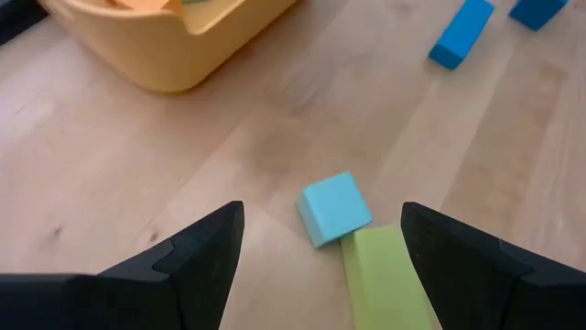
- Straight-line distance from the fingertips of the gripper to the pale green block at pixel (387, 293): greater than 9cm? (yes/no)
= no
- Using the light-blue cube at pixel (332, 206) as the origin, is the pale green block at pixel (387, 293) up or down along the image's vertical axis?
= down
